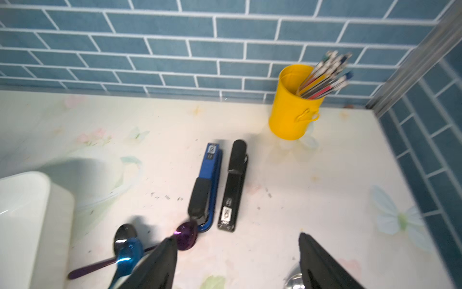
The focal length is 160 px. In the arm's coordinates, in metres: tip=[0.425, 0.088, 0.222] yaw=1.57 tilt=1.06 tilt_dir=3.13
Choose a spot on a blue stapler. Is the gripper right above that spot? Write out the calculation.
Blue stapler: at (207, 175)
Going straight down, the gripper lands at: (231, 256)
Gap right in the picture ~ -0.041 m
Gap up in the picture ~ 0.110 m
Picture right, in the arm's axes = (cos(yaw), sin(yaw)) = (cos(1.57), sin(1.57)) = (0.001, 1.000)
Picture up, in the arm's axes = (-sin(yaw), cos(yaw)) = (-1.000, 0.001)
Move = gap right * picture right + gap up * picture up = -0.041 * (0.001, 1.000) + 0.110 * (-1.000, 0.001) = (-0.110, -0.041) m
Goal = tip + move = (0.425, 0.088) + (-0.110, -0.041) = (0.315, 0.047) m
Distance to move = sqrt((-0.110)**2 + (-0.041)**2) = 0.117 m
Lined up (within 0.02 m)? 0.117 >= 0.02, so no
